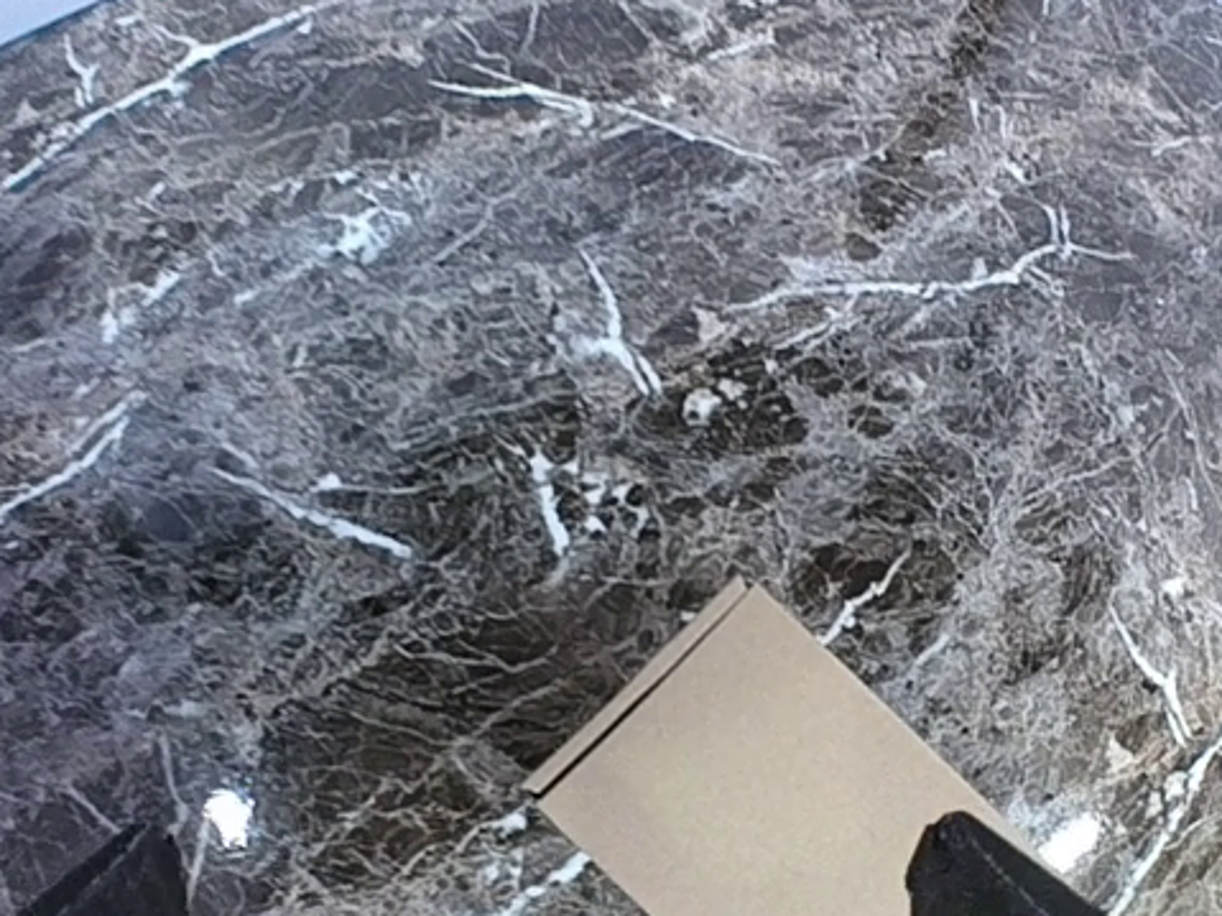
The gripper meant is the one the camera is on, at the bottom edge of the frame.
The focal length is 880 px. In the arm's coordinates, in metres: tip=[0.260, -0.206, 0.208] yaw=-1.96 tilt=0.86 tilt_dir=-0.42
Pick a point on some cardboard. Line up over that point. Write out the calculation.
Cardboard: pixel (746, 787)
Where the gripper would land: (539, 833)
Offset right in the picture ~ 0.058 m
Offset up in the picture ~ 0.012 m
Picture right, in the arm's axes = (cos(yaw), sin(yaw)) = (cos(-1.96), sin(-1.96)) = (-0.379, -0.925)
Picture up, in the arm's axes = (-sin(yaw), cos(yaw)) = (0.925, -0.379)
Move = offset right * picture right + offset up * picture up = 0.058 * (-0.379, -0.925) + 0.012 * (0.925, -0.379) = (-0.011, -0.058) m
Target = tip + move = (0.260, -0.206) + (-0.011, -0.058) = (0.249, -0.264) m
Length of the move = sqrt((-0.011)**2 + (-0.058)**2) = 0.059 m
Lined up before the move (within 0.02 m)? 0.059 >= 0.02, so no
